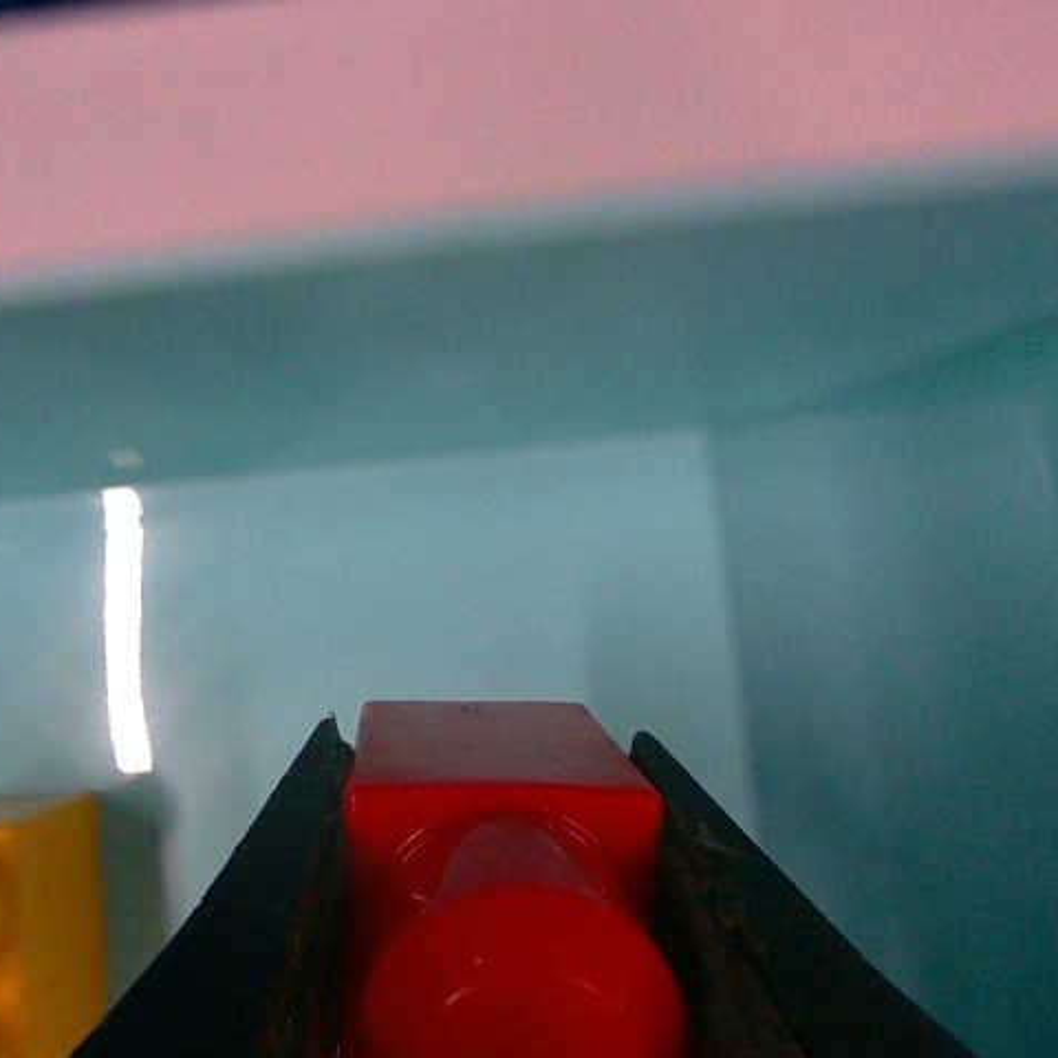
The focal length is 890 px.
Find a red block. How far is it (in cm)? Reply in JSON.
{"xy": [505, 825], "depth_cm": 8.0}
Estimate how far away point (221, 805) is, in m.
0.215
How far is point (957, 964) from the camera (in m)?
0.193
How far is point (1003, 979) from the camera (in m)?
0.191
